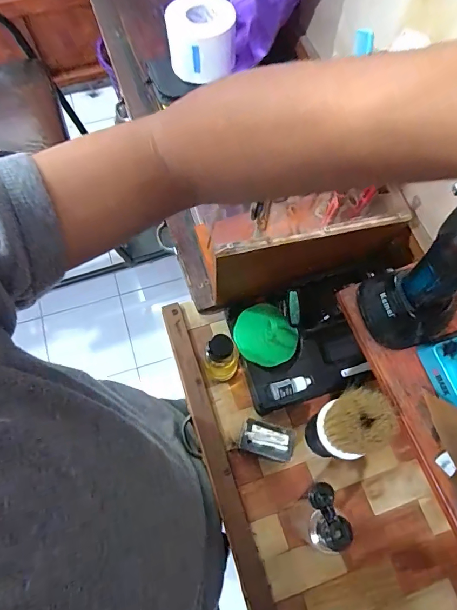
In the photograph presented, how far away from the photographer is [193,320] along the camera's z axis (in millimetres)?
522

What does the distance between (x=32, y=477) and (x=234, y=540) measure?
1.014ft

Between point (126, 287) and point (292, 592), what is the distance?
1.309 m

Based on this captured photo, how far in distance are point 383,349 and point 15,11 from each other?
84.39 inches

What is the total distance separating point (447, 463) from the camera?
0.344m

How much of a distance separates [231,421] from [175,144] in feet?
1.119

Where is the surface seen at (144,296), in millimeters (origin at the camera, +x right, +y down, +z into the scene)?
(-330, -33, 1563)

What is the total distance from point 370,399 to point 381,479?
0.171 meters

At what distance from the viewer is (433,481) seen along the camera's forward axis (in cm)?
34.6

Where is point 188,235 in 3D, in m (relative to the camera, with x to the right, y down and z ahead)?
(-0.055, -0.097, 0.555)

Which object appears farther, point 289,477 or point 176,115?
point 289,477

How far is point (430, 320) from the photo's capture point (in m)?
0.361

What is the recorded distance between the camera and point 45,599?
18.0 centimetres

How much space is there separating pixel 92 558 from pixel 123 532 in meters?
0.030

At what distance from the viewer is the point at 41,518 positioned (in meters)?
0.190

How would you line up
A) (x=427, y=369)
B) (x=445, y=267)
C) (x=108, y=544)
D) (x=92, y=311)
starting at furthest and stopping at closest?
(x=92, y=311) > (x=427, y=369) > (x=445, y=267) > (x=108, y=544)

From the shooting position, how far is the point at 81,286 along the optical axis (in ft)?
5.136

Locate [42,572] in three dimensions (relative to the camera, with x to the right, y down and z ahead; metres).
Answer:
(-0.085, 0.123, 0.183)

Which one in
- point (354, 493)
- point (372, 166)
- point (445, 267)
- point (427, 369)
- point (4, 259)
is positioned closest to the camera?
point (372, 166)

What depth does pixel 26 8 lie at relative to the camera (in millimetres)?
1710

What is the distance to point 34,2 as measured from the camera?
5.475 feet

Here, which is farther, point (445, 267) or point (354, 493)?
point (354, 493)

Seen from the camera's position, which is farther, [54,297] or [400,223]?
[54,297]
